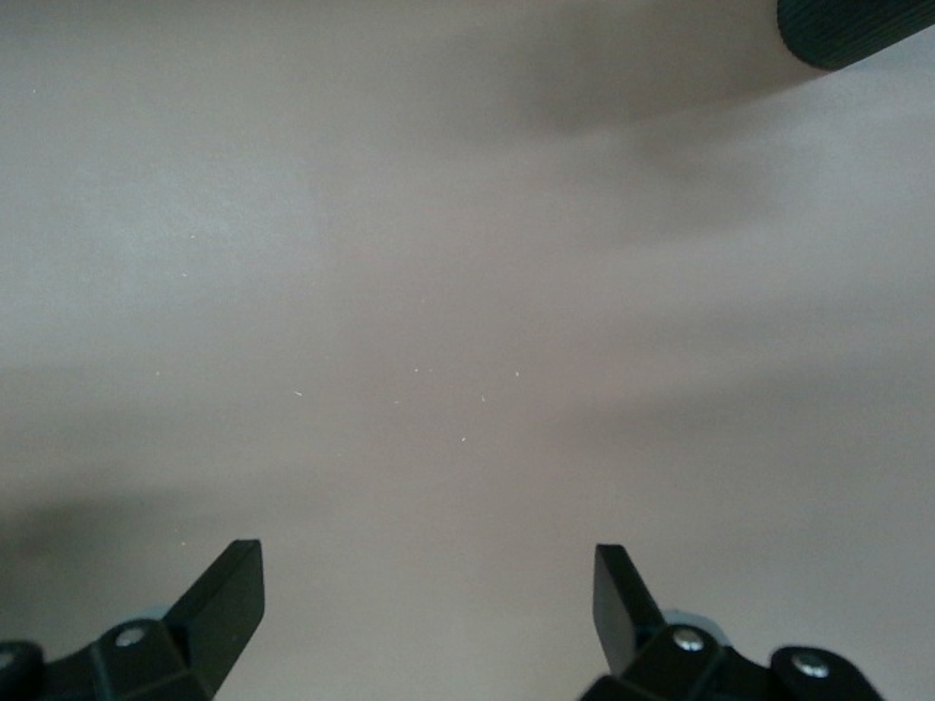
Q1. find the forward offset of the black cylinder from the fingertips along the approach axis
Roughly is fine.
A1. The forward offset of the black cylinder from the gripper's fingertips along the approach axis is 258 millimetres.

Q2. Per the end effector's camera, does it need to go up or down to point at the black cylinder?
A2. In the camera picture, the jaws need to travel toward the black cylinder by going up.

Q3. Quick one: lateral offset from the jaws to the black cylinder? Roughly is fine.
A3. The side offset from the fingertips to the black cylinder works out to 264 millimetres right.

